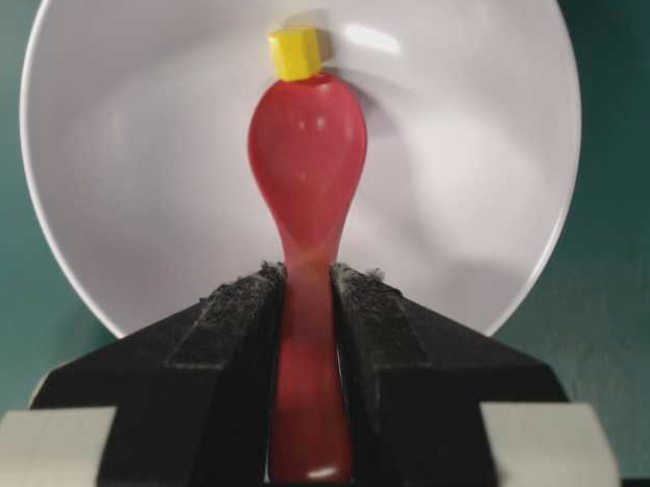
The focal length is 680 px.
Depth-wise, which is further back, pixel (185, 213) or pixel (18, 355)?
Pixel (18, 355).

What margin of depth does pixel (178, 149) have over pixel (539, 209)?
~5.3 centimeters.

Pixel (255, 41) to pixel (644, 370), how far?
~17.9 centimeters.

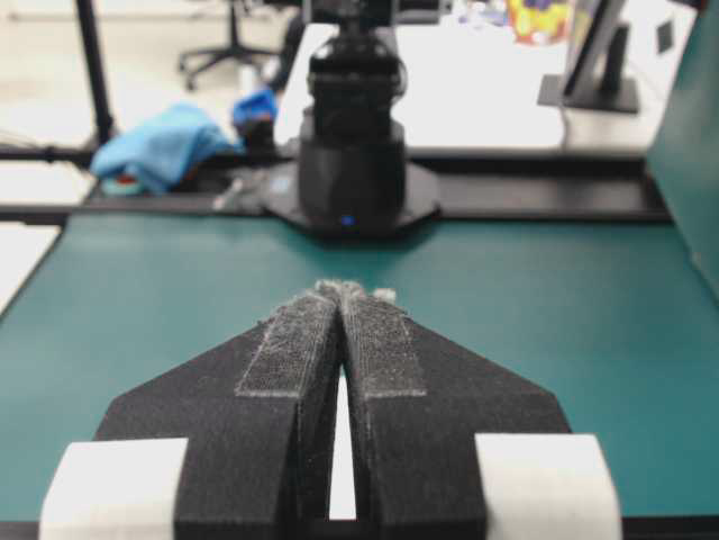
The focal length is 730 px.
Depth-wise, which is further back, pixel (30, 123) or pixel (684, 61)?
Pixel (30, 123).

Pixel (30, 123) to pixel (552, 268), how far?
~274.1 centimeters.

